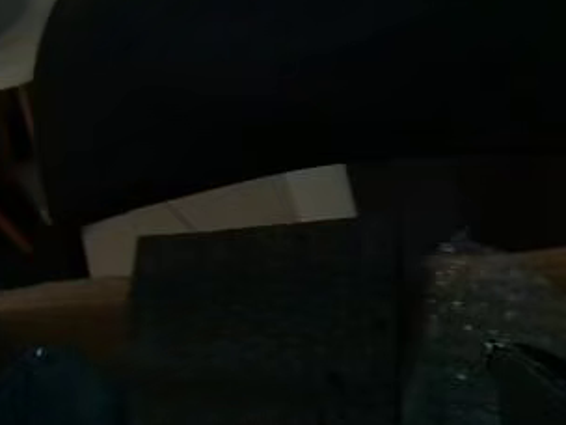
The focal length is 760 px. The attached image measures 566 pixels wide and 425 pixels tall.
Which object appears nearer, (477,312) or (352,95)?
(477,312)

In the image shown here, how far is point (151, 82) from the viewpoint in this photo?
488mm

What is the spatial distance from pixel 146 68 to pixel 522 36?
22.3 centimetres

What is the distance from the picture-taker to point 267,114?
0.482 meters

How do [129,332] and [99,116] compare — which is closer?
[129,332]

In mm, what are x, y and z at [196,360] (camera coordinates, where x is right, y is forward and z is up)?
(-42, 359, -71)

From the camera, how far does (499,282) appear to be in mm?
359

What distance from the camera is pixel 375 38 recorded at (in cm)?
45.2

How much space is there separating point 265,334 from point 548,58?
217mm

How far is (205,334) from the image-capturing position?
0.367 meters

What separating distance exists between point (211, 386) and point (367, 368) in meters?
0.072

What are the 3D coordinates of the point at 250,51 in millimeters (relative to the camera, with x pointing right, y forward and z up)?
(-21, 472, 98)

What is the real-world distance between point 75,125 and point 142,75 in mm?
59

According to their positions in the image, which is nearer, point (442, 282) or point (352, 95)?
point (442, 282)

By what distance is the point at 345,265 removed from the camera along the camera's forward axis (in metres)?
0.375

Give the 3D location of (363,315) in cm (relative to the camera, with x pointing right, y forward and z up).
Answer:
(3.7, 35.6, -4.8)

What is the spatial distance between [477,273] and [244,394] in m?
0.123

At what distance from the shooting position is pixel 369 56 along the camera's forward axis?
1.497ft

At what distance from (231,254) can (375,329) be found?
8.8 cm

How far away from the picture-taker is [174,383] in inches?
13.97

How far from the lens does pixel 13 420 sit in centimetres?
8.8
